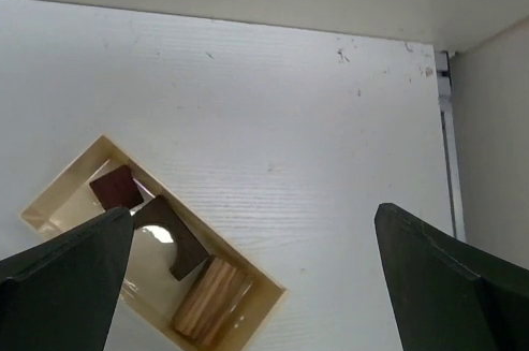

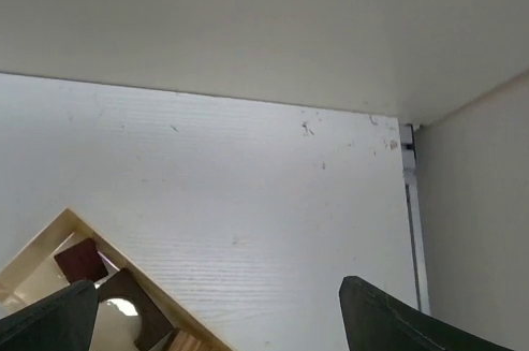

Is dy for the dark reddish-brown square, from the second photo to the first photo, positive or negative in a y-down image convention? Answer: Negative
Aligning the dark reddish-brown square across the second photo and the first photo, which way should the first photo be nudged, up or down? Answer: Down
